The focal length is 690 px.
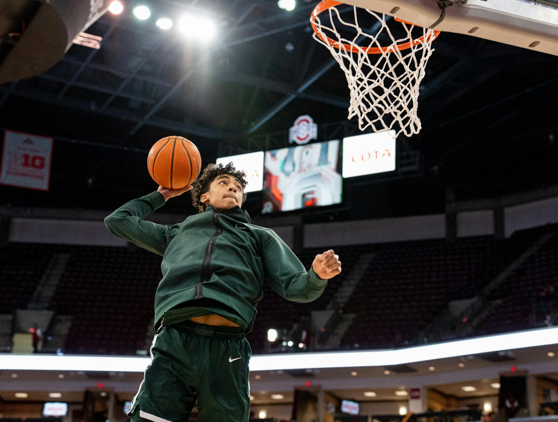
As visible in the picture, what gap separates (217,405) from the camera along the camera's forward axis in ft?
7.20

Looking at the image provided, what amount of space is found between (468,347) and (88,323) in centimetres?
877

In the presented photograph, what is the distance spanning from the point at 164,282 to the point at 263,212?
13.7 meters

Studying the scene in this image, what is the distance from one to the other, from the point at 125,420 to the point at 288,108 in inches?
344

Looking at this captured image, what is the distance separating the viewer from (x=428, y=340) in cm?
1406

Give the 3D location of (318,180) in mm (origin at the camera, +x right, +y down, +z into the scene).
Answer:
(877, -681, 15508)

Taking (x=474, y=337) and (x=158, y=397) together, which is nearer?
(x=158, y=397)

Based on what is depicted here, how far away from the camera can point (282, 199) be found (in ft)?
52.1

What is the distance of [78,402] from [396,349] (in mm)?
8826

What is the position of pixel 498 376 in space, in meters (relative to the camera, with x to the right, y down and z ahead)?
(4.60, 3.45, 14.48)

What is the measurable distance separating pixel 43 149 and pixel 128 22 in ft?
14.0

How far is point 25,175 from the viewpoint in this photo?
15930 millimetres

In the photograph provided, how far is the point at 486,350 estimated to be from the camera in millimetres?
13062

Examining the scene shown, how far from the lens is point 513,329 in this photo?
41.8 ft

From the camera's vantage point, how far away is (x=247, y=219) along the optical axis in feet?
8.69

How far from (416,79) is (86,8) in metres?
2.70

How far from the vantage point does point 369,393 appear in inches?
667

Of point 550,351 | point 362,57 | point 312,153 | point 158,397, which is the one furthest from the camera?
point 312,153

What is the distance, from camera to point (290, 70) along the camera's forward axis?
613 inches

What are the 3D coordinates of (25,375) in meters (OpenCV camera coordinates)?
(-5.86, 3.79, 16.02)

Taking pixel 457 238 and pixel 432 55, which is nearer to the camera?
pixel 432 55

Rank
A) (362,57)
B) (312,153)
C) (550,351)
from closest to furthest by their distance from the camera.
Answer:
(362,57) < (550,351) < (312,153)

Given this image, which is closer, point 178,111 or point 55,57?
point 55,57
